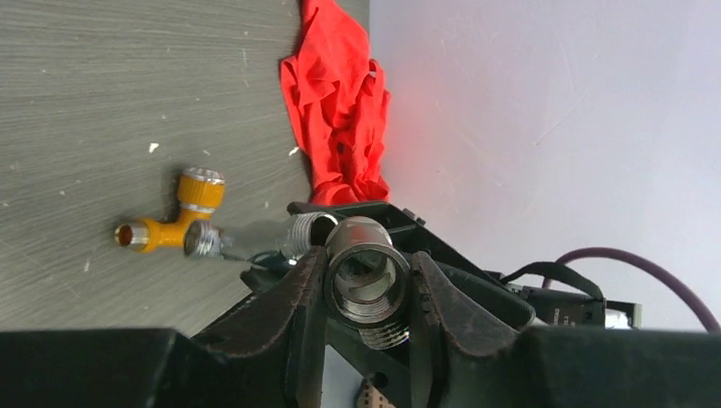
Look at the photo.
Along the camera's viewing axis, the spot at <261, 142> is 0.506 m out.
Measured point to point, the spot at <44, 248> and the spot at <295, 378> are 0.288 m apart.
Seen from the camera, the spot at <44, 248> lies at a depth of 0.286 m.
